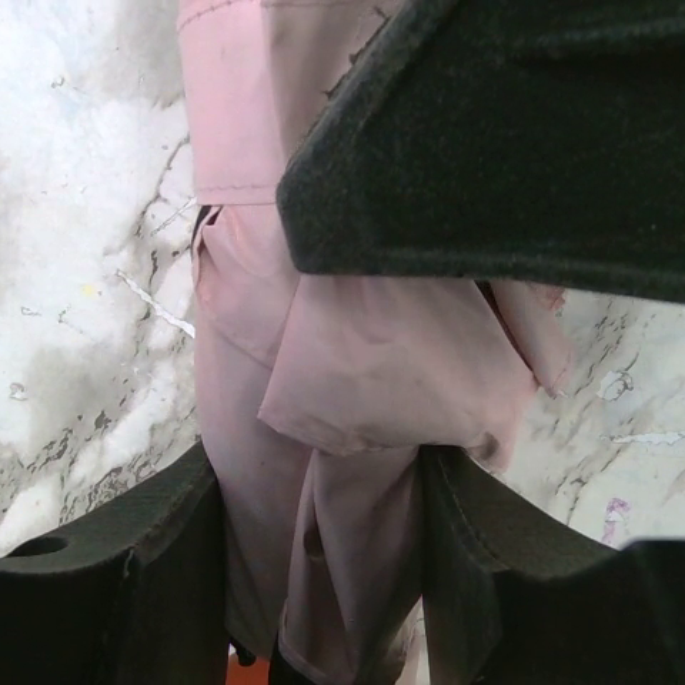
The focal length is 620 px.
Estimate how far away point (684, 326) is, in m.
0.152
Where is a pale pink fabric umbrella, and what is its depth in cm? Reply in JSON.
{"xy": [356, 370], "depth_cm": 9.0}
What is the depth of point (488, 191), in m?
0.061
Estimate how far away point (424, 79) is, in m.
0.059
